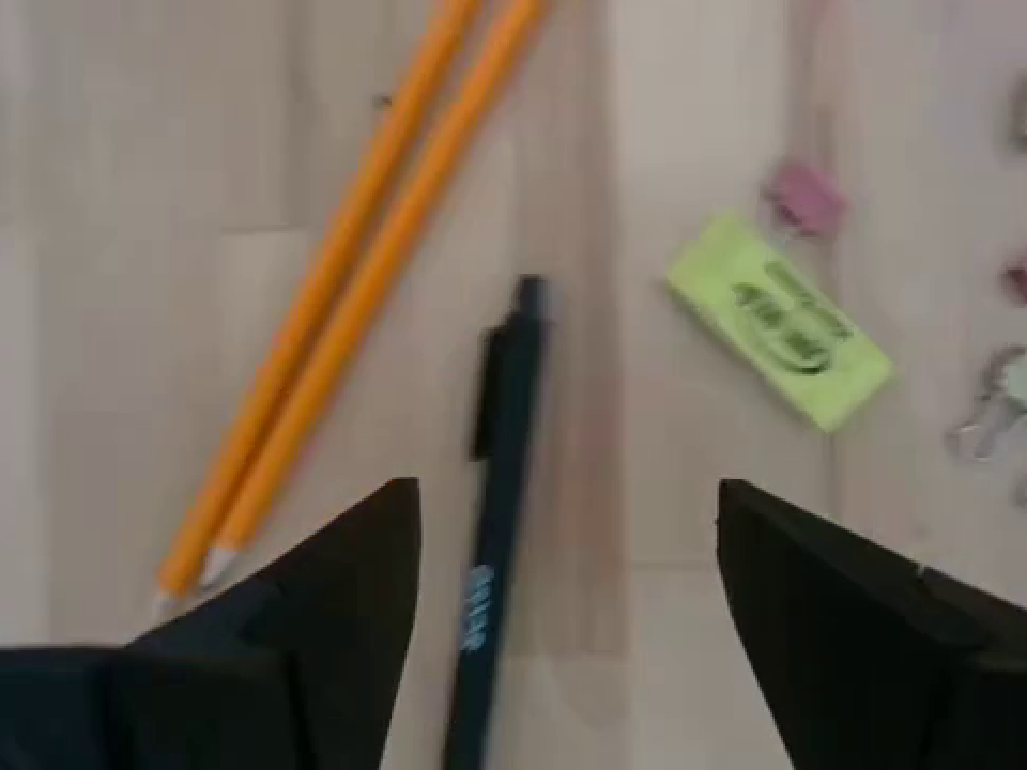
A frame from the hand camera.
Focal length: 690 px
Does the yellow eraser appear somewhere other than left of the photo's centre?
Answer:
Yes.
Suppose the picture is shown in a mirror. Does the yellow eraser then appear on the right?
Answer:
No.
